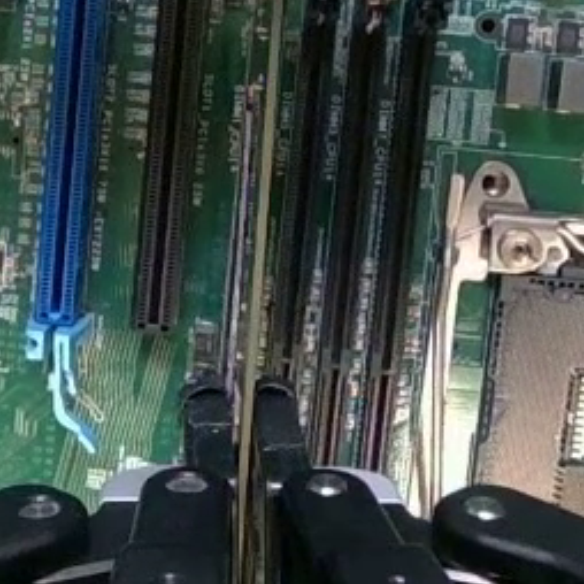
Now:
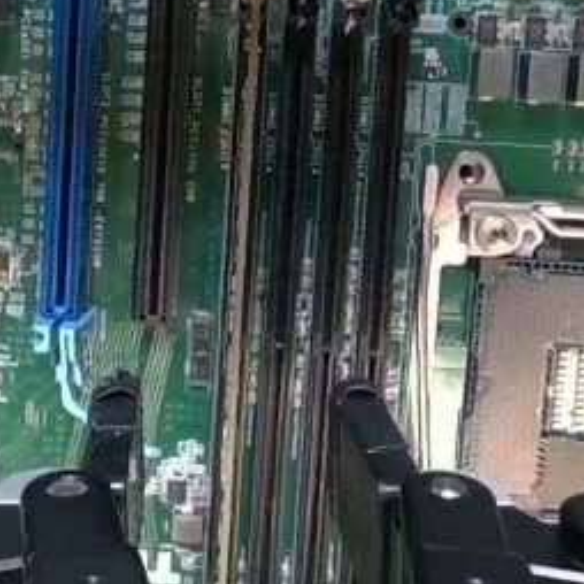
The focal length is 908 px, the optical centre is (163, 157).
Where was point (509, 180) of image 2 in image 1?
[534, 193]
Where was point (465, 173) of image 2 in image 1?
[488, 184]
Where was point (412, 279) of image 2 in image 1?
[429, 295]
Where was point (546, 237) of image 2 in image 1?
[571, 255]
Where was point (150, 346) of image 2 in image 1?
[148, 356]
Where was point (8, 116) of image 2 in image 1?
[6, 108]
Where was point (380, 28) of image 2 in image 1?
[404, 28]
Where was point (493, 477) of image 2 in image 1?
hidden
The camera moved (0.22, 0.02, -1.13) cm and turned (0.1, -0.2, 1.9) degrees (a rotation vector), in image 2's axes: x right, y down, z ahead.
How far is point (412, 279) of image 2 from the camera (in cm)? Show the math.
Same point in image 1: (429, 295)
Lens distortion: small
Corrected for the turn = (429, 295) rotated by (-0.1, 0.2, -1.9) degrees = (437, 288)
Shift in x = 437 − 412 = 25 px
Pixels from centre = 437 − 163 = 274 px
Depth = (focal length × move right − pixels from centre × move ahead) / shift = (908 × 0.22 − 274 × (-1.13)) / 25 = (199.76 − (-309.62)) / 25 = 509.38 / 25 = 20.4 cm
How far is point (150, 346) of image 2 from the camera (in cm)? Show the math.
Same point in image 1: (148, 356)
Lens distortion: small
Corrected for the turn = (148, 356) rotated by (-0.1, 0.2, -1.9) degrees = (158, 358)
Shift in y = 358 − 346 = 12 px
Pixels from centre = 358 − 157 = 201 px
Depth = (focal length × move down − pixels from centre × move ahead) / shift = (908 × 0.02 − 201 × (-1.13)) / 12 = (18.16 − (-227.13)) / 12 = 245.29 / 12 = 20.4 cm
